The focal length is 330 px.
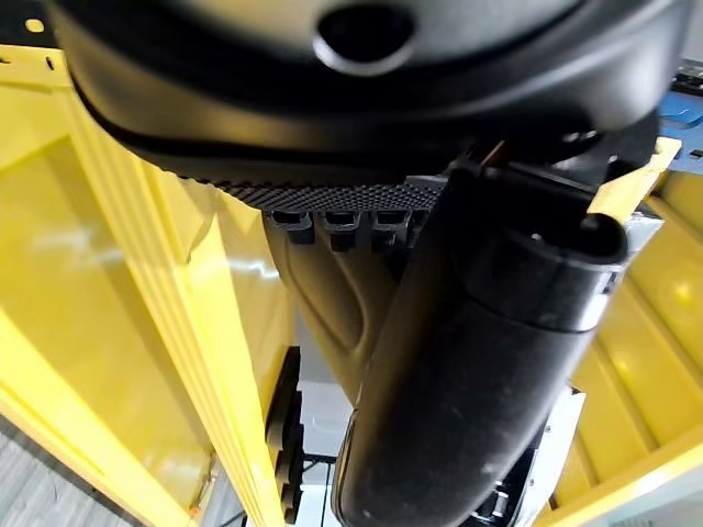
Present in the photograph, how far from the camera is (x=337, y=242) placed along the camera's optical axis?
0.387 feet

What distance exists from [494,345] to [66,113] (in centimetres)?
13.9

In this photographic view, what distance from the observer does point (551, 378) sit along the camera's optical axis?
68 mm

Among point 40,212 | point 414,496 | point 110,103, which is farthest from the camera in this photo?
point 40,212

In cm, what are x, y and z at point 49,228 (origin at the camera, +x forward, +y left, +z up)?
(14.0, 13.5, 2.0)

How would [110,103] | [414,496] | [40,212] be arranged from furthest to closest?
[40,212] → [414,496] → [110,103]

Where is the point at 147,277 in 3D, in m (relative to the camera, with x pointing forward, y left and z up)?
(0.126, 0.083, 0.000)

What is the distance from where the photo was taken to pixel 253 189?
78mm

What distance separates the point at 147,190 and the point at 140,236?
0.022 metres

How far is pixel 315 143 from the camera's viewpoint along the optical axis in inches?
2.43

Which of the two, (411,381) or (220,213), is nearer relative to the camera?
(411,381)

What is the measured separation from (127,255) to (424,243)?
10.8cm

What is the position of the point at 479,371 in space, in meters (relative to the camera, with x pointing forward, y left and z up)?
(0.068, -0.023, -0.020)

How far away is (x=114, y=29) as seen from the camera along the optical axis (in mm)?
47

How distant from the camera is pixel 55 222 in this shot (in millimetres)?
140

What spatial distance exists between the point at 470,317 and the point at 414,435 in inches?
1.38

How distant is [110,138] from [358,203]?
0.066 m

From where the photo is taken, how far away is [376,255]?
12.4 cm

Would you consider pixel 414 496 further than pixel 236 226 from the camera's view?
No

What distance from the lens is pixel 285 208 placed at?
0.293 feet

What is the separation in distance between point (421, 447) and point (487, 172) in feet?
0.209

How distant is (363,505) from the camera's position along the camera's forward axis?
0.098 metres
